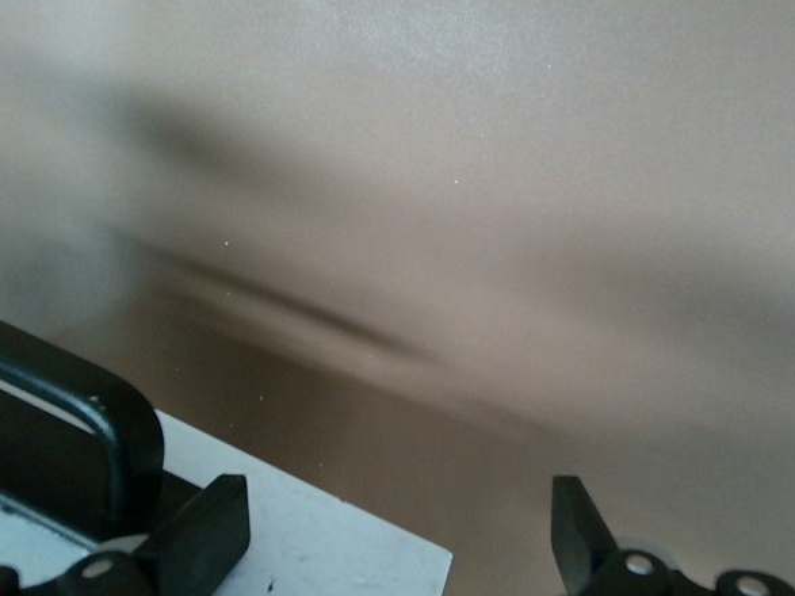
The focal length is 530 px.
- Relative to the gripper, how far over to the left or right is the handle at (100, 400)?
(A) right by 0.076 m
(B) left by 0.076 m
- B
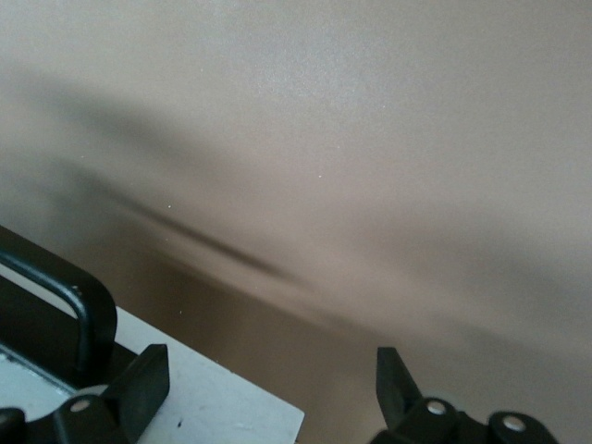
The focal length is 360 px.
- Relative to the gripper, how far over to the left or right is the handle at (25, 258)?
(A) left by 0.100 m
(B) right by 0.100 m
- A
